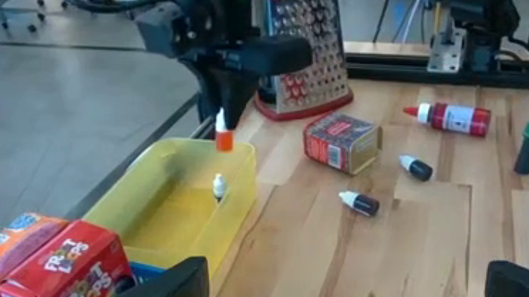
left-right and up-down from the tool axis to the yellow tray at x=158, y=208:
169 millimetres to the left / 121 millimetres down
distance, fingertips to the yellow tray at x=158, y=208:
416 millimetres
